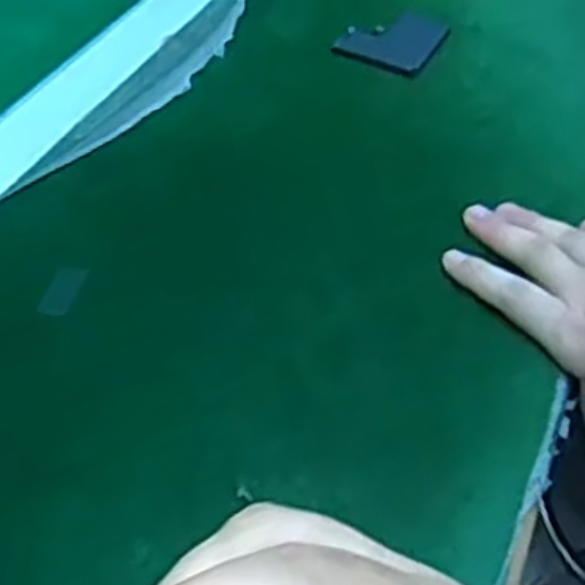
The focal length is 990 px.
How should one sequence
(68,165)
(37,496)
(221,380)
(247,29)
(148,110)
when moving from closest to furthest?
(37,496) → (221,380) → (68,165) → (148,110) → (247,29)

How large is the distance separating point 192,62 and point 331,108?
0.098m

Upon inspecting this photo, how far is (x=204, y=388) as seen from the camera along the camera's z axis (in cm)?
43.6

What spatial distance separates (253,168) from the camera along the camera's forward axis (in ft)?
1.813

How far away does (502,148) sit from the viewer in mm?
592

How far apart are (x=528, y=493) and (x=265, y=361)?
124 millimetres

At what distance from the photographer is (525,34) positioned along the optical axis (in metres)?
0.708

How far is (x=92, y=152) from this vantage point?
540 millimetres

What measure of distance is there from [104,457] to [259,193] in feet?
0.634

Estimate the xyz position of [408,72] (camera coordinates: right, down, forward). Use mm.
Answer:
(77, -146, 655)

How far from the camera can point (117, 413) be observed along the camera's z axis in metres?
0.420

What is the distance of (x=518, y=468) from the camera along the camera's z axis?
427mm

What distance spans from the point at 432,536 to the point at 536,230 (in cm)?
18.7

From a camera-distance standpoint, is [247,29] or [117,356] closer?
[117,356]

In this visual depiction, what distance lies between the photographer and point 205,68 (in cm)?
62.3

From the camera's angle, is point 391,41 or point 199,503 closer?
point 199,503

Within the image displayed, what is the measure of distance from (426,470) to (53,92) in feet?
1.105

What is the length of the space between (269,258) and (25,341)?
5.12 inches

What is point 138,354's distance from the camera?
0.448 metres

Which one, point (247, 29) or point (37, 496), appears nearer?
point (37, 496)

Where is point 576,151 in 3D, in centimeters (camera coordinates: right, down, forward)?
(16.7, -8.4, 59.1)

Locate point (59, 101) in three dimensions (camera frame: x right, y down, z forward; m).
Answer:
(-0.142, -0.116, 0.590)

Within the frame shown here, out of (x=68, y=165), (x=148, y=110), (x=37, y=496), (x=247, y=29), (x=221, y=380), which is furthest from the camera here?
(x=247, y=29)
